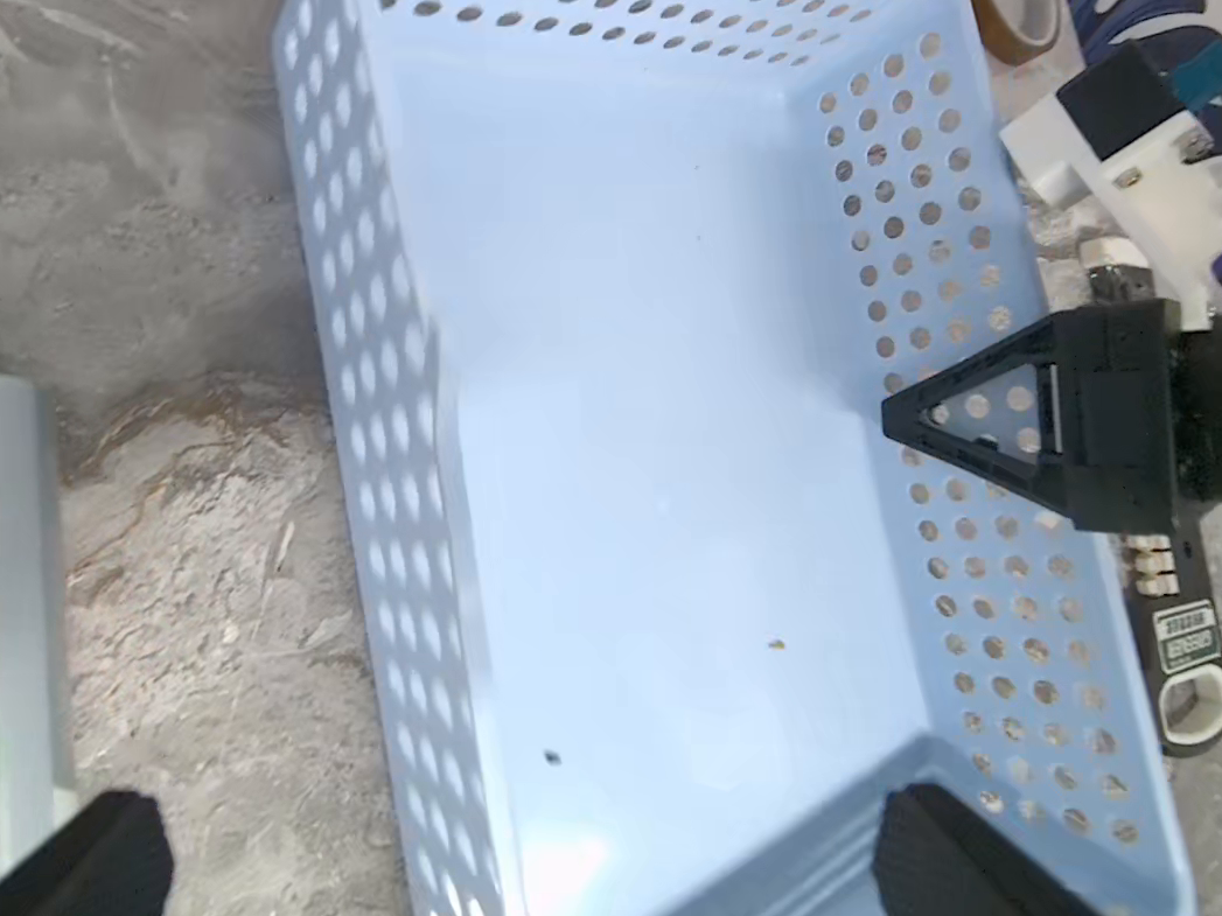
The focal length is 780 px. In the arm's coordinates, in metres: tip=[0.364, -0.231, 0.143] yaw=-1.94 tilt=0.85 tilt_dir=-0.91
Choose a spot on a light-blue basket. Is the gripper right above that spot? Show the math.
Light-blue basket: at (662, 215)
Going straight down, the gripper lands at: (271, 712)
Offset right in the picture ≈ 0.133 m
Offset up in the picture ≈ 0.161 m
Picture right, in the arm's axes = (cos(yaw), sin(yaw)) = (cos(-1.94), sin(-1.94)) = (-0.361, -0.933)
Picture up, in the arm's axes = (-sin(yaw), cos(yaw)) = (0.933, -0.361)
Move = offset right × picture right + offset up × picture up = 0.133 × (-0.361, -0.933) + 0.161 × (0.933, -0.361) = (0.102, -0.182) m
Goal = tip + move = (0.364, -0.231) + (0.102, -0.182) = (0.466, -0.413) m
Length of the move = √(0.102² + (-0.182)²) = 0.209 m
Lined up (within 0.02 m)? 0.209 ≥ 0.02, so no
